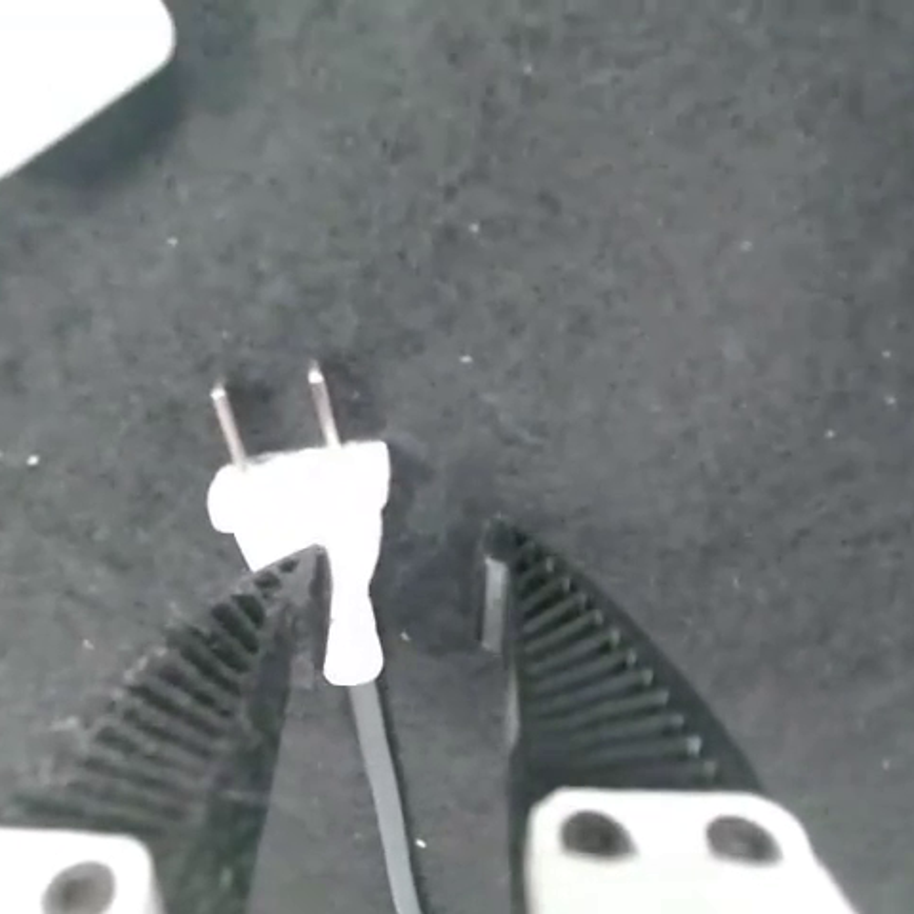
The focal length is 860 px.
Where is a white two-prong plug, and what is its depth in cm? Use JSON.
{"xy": [282, 503], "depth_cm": 11.2}
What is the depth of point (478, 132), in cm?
9.6
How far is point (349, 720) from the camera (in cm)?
13.4
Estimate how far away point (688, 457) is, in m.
0.113
